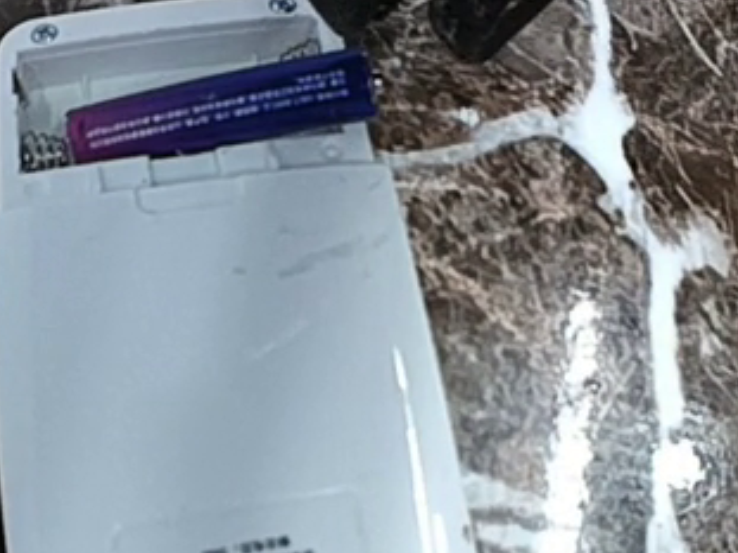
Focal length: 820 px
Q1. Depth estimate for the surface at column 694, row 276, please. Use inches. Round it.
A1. 5 in from the camera.

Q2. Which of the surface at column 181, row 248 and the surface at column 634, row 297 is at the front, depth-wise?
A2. It's the surface at column 181, row 248.

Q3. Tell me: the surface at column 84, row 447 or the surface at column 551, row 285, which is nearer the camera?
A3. It looks like the surface at column 84, row 447 is nearer.

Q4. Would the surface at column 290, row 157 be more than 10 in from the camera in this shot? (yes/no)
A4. no

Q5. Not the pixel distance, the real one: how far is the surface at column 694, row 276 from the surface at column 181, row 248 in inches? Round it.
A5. Roughly 3 in in a straight line.

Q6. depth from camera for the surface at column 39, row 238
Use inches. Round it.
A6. It's roughly 4 in from the lens.

